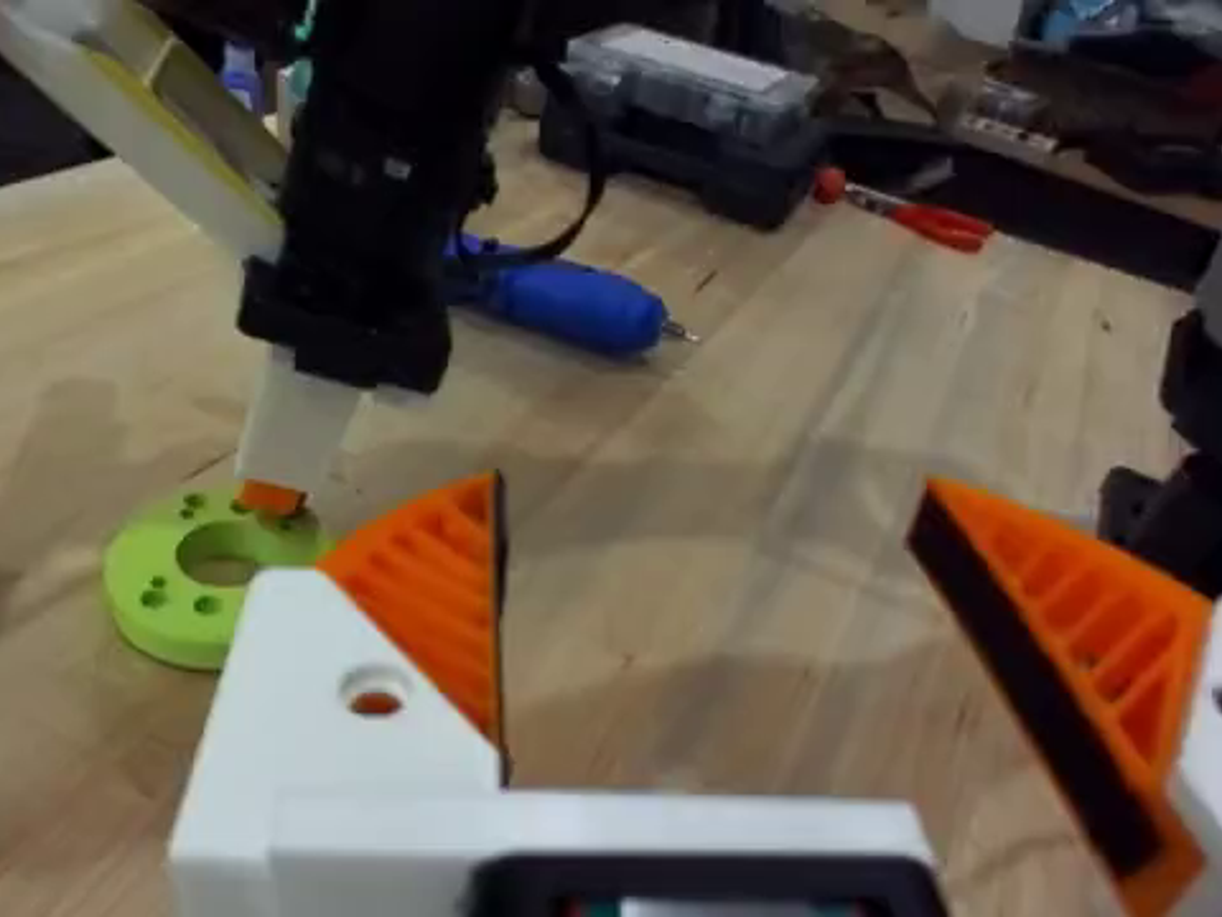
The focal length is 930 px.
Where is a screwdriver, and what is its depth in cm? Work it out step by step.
Location: (586, 306)
Edges: (561, 340), (586, 265)
Apparent span = sqrt((586 - 561)^2 + (340 - 265)^2) = 79 px
Actual span: about 4.7 cm
Distance from the camera = focal length * actual span / apparent span = 930 * 4.7 / 79 = 55.3 cm
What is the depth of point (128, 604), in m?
0.336
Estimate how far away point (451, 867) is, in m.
0.107
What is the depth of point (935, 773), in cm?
35.4
